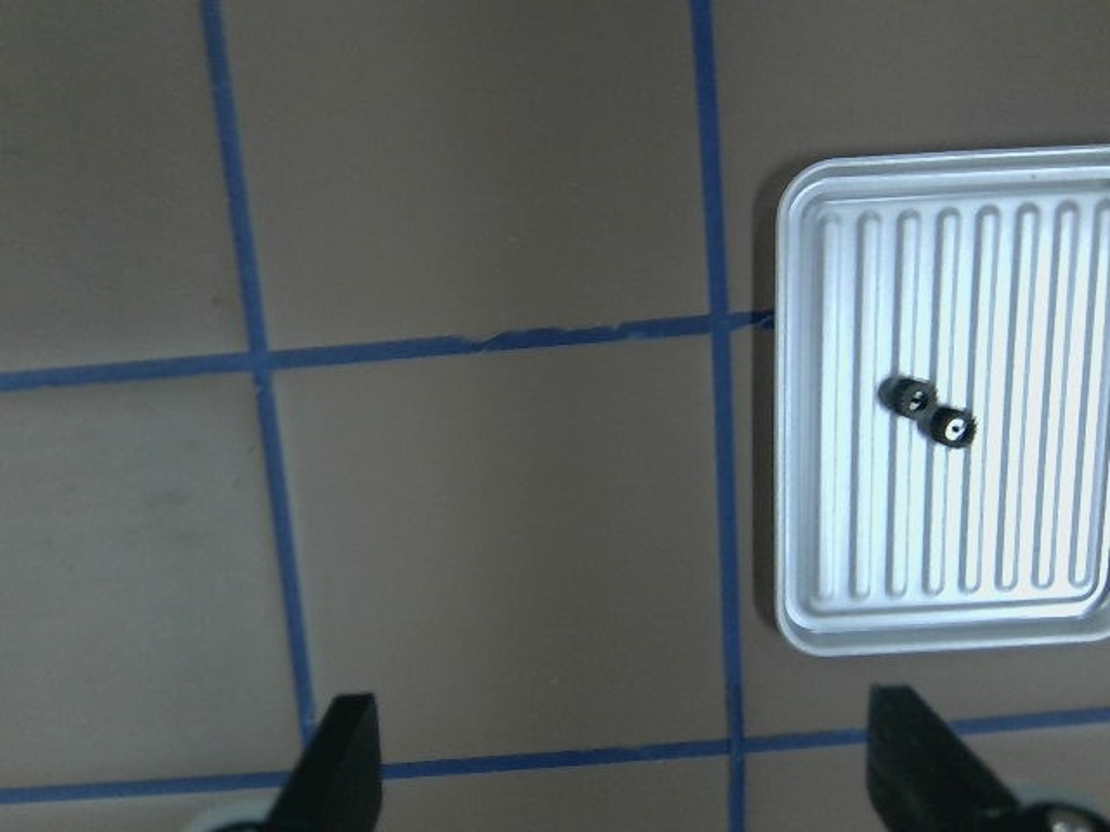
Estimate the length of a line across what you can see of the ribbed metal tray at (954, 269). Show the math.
True size: about 26.4 cm
Edges: (943, 155), (943, 647)
Apparent size = 647 - 155 = 492 px
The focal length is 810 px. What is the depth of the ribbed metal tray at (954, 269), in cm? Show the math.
Depth = focal length * true size / apparent size = 810 * 26.4 / 492 = 43.5 cm
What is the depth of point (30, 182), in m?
0.403
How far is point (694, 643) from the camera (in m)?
0.451
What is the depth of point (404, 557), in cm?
44.1
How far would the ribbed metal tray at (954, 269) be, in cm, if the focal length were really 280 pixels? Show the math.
Depth = focal length * true size / apparent size = 280 * 26.4 / 492 = 15.0 cm
